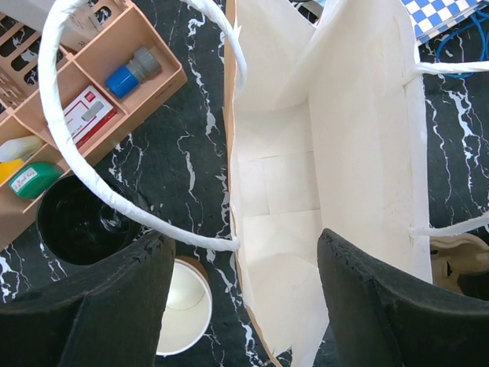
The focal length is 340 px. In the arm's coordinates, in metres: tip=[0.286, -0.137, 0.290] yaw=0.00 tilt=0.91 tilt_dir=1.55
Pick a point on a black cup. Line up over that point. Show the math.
Black cup: pixel (80, 220)
Where the gripper would land: (241, 214)
Error right in the picture ≈ -0.177 m
Error up in the picture ≈ -0.006 m
Picture right, in the arm's axes = (cos(yaw), sin(yaw)) = (cos(0.00), sin(0.00)) = (1.000, 0.000)
Picture up, in the arm's axes = (-sin(yaw), cos(yaw)) = (0.000, 1.000)
Move = error right · picture right + error up · picture up = -0.177 · (1.000, 0.000) + (-0.006) · (0.000, 1.000) = (-0.177, -0.006) m
Goal = tip + move = (0.286, -0.137) + (-0.177, -0.006) = (0.109, -0.143) m
Distance to move = √((-0.177)² + (-0.006)²) = 0.177 m
Lined up before the move (within 0.02 m)? 0.177 ≥ 0.02, so no
